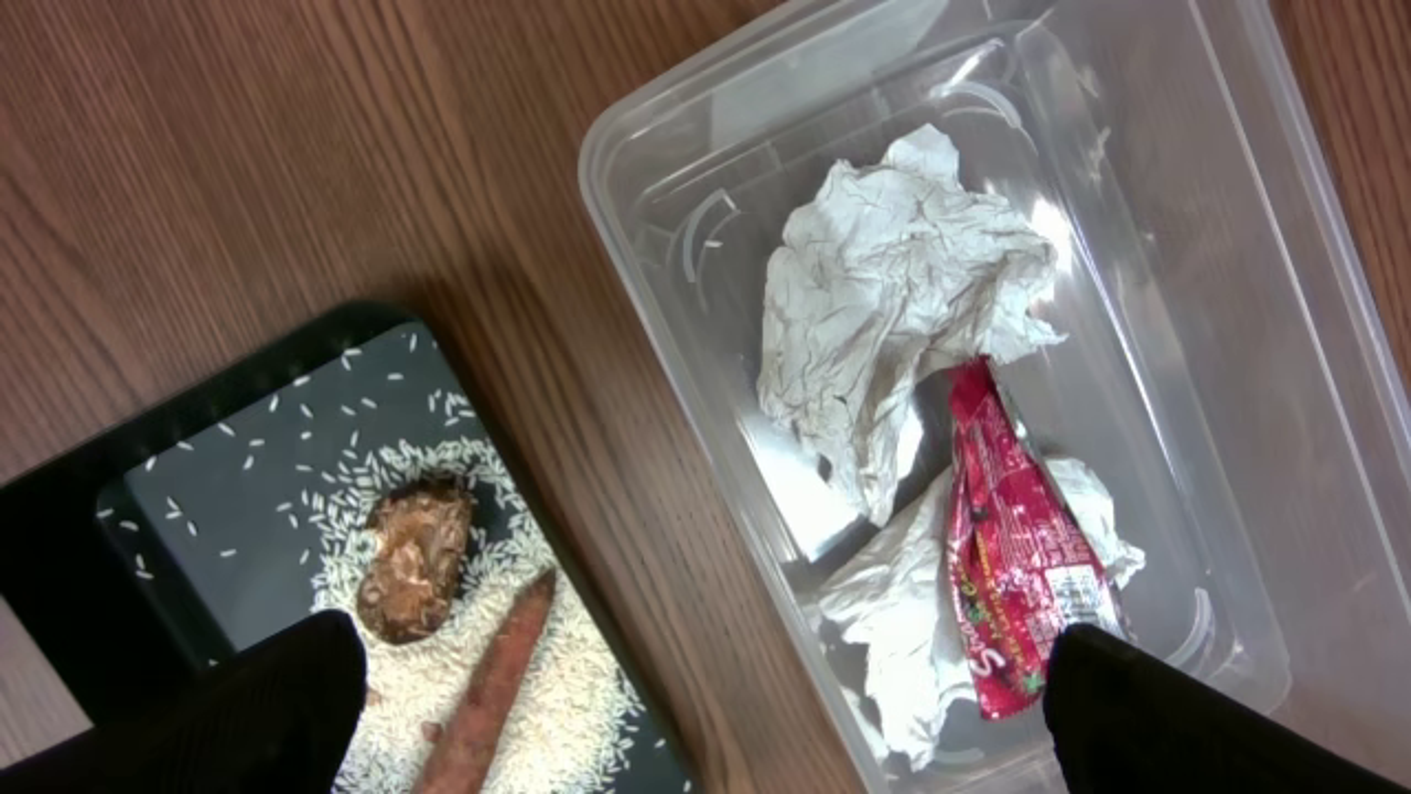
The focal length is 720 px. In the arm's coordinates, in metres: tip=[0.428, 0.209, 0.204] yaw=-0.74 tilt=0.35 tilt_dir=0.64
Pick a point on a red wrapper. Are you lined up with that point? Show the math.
Red wrapper: at (1021, 561)
Going straight down, the gripper lands at: (671, 420)
Gap right in the image ≈ 0.132 m
Gap up in the image ≈ -0.047 m
Image right, in the arm's axes = (cos(yaw), sin(yaw)) = (cos(-0.74), sin(-0.74)) = (0.738, -0.674)
Image up, in the arm's axes = (-sin(yaw), cos(yaw)) = (0.674, 0.738)
Move = gap right × image right + gap up × image up = 0.132 × (0.738, -0.674) + (-0.047) × (0.674, 0.738) = (0.066, -0.124) m
Goal = tip + move = (0.428, 0.209) + (0.066, -0.124) = (0.494, 0.085) m
Distance to move = √(0.066² + (-0.124)²) = 0.140 m
Lined up (within 0.02 m)? 0.140 ≥ 0.02, so no
